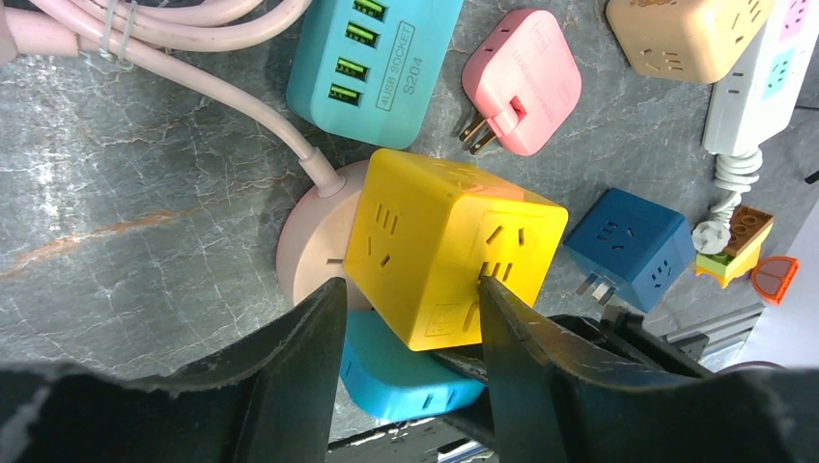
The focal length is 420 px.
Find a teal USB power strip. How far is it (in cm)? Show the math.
Location: (374, 42)
Edges: (299, 42), (436, 77)
Span in pixels = sqrt((436 - 299)^2 + (77 - 42)^2) = 141 px
Actual span ≈ 5.4 cm
Distance from the camera = focal length * actual span / span in pixels = 420 * 5.4 / 141 = 16.1 cm
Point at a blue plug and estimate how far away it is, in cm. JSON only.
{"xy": [402, 388], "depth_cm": 15.7}
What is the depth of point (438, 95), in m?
0.209
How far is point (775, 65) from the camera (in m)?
0.305
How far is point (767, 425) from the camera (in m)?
0.031
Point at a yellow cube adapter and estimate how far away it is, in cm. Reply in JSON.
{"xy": [450, 226], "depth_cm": 13.0}
